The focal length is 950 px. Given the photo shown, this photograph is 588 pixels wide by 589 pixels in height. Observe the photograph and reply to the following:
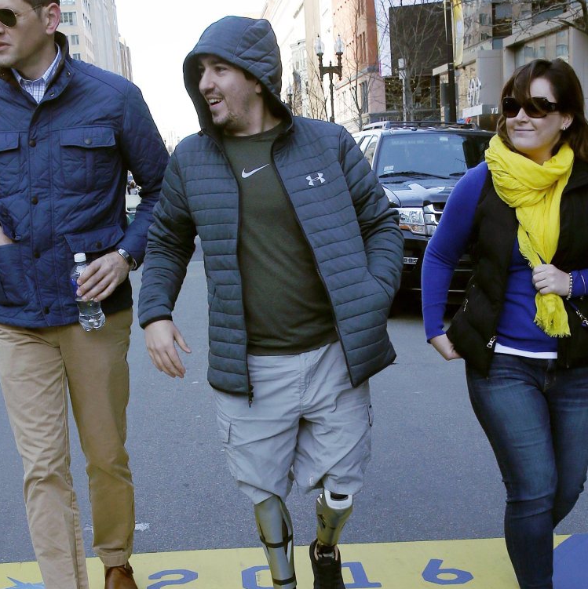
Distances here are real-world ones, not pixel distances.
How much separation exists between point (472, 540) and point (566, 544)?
1.37 ft

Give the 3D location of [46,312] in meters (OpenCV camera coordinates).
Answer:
(-0.86, 0.06, 3.31)

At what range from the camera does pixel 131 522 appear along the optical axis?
144 inches

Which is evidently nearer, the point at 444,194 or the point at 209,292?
the point at 209,292

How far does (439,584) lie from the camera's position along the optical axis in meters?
3.85

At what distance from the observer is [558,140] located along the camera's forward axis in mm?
3219

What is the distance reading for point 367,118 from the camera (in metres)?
57.8

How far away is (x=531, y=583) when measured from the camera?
128 inches

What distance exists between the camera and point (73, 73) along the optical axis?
134 inches

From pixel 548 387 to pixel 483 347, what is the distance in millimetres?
253

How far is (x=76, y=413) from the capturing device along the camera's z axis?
349 centimetres

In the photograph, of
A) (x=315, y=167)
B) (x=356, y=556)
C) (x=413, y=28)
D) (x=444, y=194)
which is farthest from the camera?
(x=413, y=28)

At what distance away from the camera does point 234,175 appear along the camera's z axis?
3101 millimetres

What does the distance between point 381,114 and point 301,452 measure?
6183 centimetres

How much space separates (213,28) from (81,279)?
94cm

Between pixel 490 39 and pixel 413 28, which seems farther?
pixel 413 28

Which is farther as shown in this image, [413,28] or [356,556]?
[413,28]

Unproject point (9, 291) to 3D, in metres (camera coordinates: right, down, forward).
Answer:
(-1.00, -0.01, 3.32)

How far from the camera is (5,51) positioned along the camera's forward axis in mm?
3243

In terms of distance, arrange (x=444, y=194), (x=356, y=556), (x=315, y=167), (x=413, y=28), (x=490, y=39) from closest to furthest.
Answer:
(x=315, y=167)
(x=356, y=556)
(x=444, y=194)
(x=490, y=39)
(x=413, y=28)

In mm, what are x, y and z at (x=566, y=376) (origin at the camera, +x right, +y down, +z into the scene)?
(917, 275, 3201)

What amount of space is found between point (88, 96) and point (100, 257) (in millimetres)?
579

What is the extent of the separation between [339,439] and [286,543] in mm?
410
